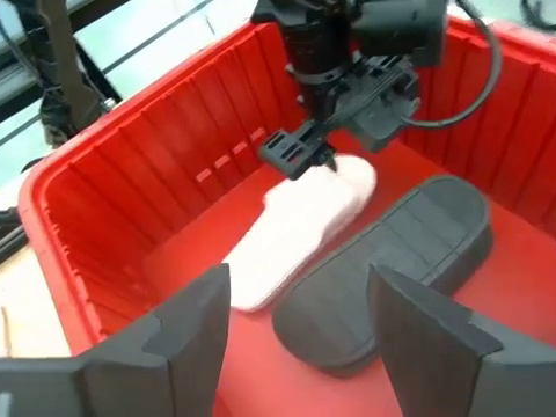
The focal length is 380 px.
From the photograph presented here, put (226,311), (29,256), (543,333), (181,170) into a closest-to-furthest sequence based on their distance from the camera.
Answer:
(226,311) → (543,333) → (181,170) → (29,256)

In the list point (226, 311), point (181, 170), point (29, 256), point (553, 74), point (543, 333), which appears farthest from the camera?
point (29, 256)

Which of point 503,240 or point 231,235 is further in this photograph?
point 231,235

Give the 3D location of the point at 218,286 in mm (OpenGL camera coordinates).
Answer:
(-14, -18, -87)

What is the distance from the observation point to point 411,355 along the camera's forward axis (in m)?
0.082

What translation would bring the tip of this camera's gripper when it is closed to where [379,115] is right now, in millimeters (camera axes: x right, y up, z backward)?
(83, 103, -230)

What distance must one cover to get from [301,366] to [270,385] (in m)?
0.039

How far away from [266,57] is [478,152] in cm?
27.3

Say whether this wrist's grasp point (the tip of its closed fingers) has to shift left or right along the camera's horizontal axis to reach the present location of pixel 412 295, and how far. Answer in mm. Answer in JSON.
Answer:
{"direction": "right", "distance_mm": 22}

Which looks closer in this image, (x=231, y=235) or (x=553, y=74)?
(x=553, y=74)

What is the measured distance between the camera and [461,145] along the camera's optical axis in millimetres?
437

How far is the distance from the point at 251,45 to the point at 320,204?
0.676ft

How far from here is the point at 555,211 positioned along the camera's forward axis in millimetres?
387

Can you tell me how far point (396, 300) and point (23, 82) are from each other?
3.207 ft

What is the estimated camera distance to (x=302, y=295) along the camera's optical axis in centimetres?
37.2

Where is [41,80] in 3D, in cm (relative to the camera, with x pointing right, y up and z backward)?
(-31.6, 17.1, -48.9)

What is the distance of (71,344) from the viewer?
26.5 cm

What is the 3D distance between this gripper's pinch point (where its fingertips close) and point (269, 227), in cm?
36.4

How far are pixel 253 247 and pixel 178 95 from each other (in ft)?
0.660

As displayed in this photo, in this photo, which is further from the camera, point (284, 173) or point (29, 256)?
point (29, 256)

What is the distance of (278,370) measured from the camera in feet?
1.355

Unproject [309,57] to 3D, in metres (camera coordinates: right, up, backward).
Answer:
(0.026, 0.124, -0.309)

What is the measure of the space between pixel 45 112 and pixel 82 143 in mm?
204

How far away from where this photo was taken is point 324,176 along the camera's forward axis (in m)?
0.443

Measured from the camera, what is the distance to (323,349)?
0.354 m

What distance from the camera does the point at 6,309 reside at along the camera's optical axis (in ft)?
1.843

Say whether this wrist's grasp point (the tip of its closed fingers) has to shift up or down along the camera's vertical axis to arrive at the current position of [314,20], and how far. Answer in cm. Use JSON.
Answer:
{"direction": "up", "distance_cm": 15.9}
